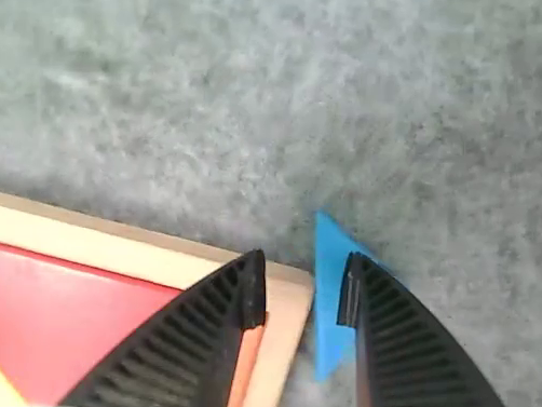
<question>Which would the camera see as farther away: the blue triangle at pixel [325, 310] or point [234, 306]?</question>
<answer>blue triangle at pixel [325, 310]</answer>
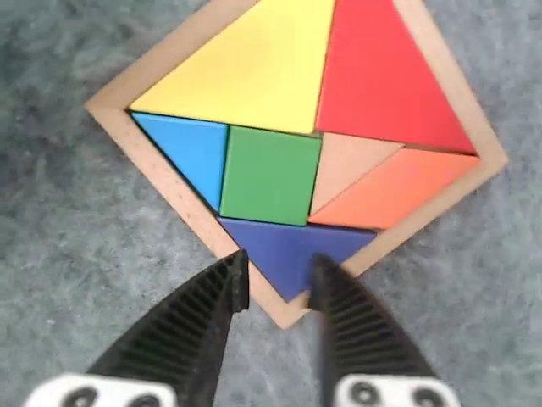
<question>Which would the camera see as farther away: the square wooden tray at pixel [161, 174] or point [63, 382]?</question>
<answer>square wooden tray at pixel [161, 174]</answer>
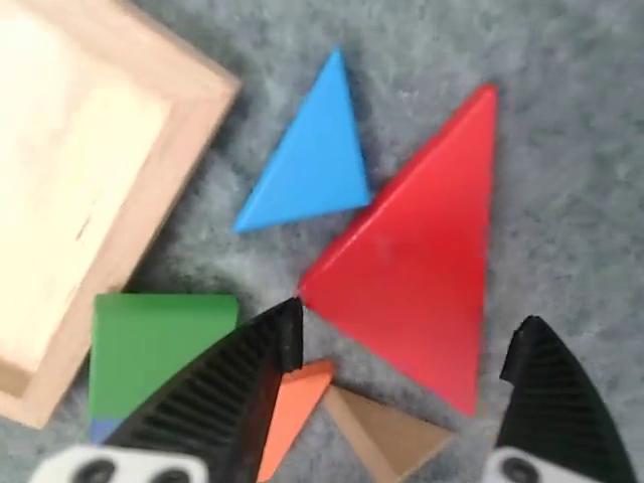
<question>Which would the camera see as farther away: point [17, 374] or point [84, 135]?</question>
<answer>point [17, 374]</answer>
